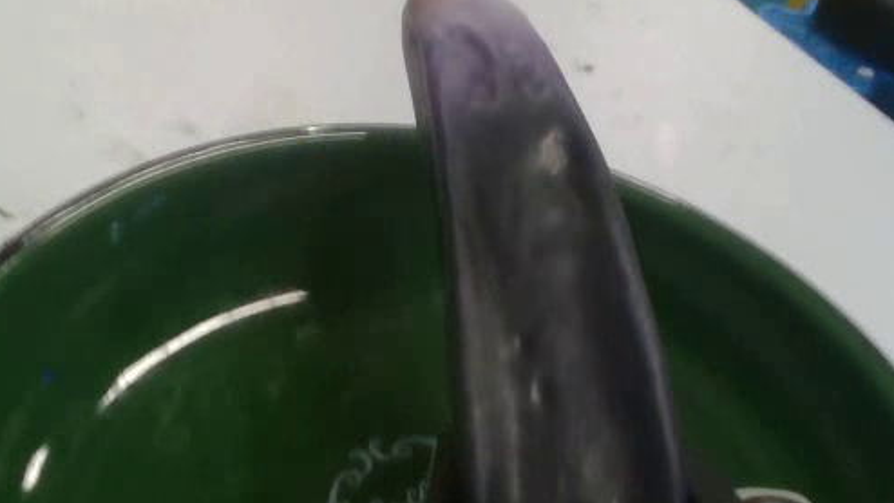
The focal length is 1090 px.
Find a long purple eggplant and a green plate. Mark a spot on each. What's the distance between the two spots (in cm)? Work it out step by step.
Long purple eggplant: pixel (569, 453), depth ≈ 15.4 cm
Green plate: pixel (196, 366), depth ≈ 26.1 cm
Difference across the image ≈ 6.8 cm
Depth difference = 26.1 − 15.4 = 10.7 cm
Total distance = √(difference across the image² + depth difference²) = √(6.8² + 10.7²) = 12.7 cm
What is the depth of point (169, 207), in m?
0.267
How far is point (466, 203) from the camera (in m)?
0.171
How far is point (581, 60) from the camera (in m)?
0.387
